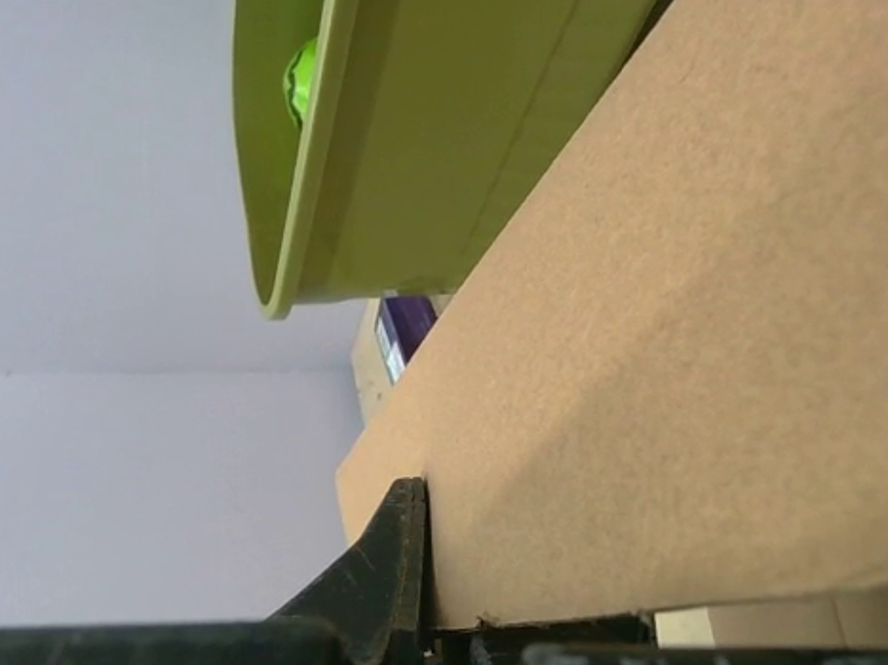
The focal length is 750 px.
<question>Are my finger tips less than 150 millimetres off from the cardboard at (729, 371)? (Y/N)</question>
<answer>Y</answer>
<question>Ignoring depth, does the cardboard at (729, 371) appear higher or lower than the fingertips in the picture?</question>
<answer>higher</answer>
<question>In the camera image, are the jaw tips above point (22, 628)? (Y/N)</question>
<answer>Y</answer>
